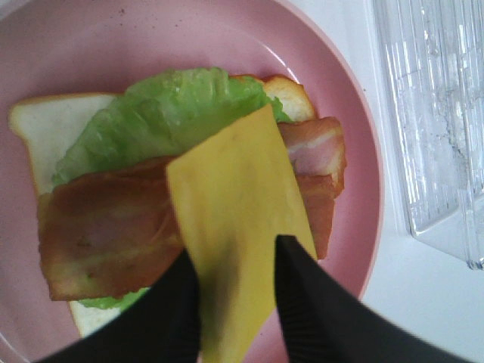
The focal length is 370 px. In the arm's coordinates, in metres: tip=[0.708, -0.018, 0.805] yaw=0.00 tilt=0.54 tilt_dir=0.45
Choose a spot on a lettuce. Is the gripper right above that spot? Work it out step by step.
Lettuce: pixel (172, 110)
Where the gripper would land: (240, 262)
Gap right in the picture ≈ -0.008 m
Gap up in the picture ≈ 0.049 m
Picture right, in the arm's axes = (cos(yaw), sin(yaw)) = (cos(0.00), sin(0.00)) = (1.000, 0.000)
Picture up, in the arm's axes = (-sin(yaw), cos(yaw)) = (0.000, 1.000)
Move = gap right * picture right + gap up * picture up = -0.008 * (1.000, 0.000) + 0.049 * (0.000, 1.000) = (-0.008, 0.049) m
New position = tip + move = (0.708, -0.018) + (-0.008, 0.049) = (0.700, 0.031) m
Length of the move = sqrt((-0.008)^2 + 0.049^2) = 0.050 m
Lined up (within 0.02 m)? 0.050 >= 0.02, so no
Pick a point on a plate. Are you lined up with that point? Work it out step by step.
Plate: pixel (63, 45)
Where the gripper would land: (240, 262)
Gap right in the picture ≈ -0.044 m
Gap up in the picture ≈ 0.072 m
Picture right, in the arm's axes = (cos(yaw), sin(yaw)) = (cos(0.00), sin(0.00)) = (1.000, 0.000)
Picture up, in the arm's axes = (-sin(yaw), cos(yaw)) = (0.000, 1.000)
Move = gap right * picture right + gap up * picture up = -0.044 * (1.000, 0.000) + 0.072 * (0.000, 1.000) = (-0.044, 0.072) m
New position = tip + move = (0.708, -0.018) + (-0.044, 0.072) = (0.664, 0.054) m
Length of the move = sqrt((-0.044)^2 + 0.072^2) = 0.084 m
Lined up (within 0.02 m)? 0.084 >= 0.02, so no
